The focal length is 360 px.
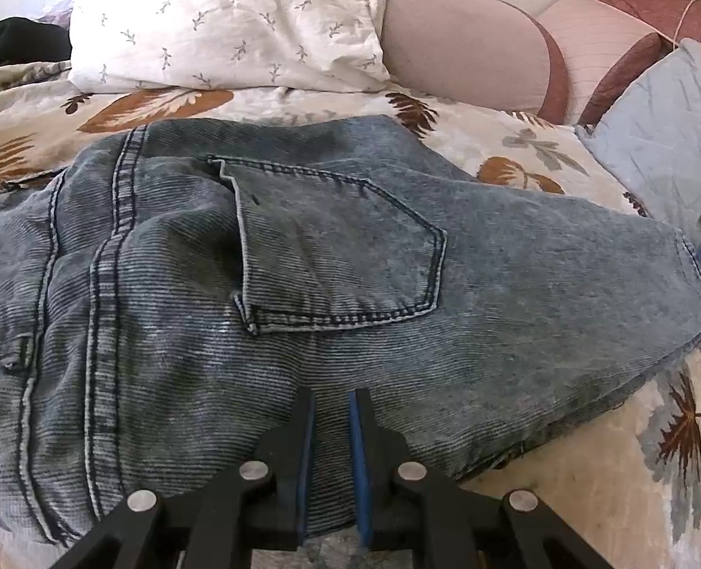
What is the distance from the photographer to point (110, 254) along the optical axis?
0.11 meters

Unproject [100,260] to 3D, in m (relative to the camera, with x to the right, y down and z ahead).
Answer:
(-0.092, -0.010, 0.111)

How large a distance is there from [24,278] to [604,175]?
2.275 ft

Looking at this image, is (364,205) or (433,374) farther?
(364,205)

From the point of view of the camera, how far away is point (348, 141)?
23.3 cm

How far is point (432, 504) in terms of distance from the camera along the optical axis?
64mm

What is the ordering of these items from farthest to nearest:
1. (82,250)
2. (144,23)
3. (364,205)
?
(144,23), (364,205), (82,250)

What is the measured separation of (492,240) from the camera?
20.3 cm

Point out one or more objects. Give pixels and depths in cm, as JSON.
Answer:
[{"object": "bedspread", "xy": [561, 497], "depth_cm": 13.0}]

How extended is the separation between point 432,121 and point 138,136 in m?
0.31

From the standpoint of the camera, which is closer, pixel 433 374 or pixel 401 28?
pixel 433 374

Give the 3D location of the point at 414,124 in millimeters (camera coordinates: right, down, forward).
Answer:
(68, -167, 351)

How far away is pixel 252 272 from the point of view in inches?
5.07

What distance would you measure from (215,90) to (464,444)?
0.38 metres

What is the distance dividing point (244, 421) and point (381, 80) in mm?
401

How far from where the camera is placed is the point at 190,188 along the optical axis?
14.4 centimetres

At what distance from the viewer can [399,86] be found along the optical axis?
453 mm

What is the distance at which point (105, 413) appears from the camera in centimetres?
8.5
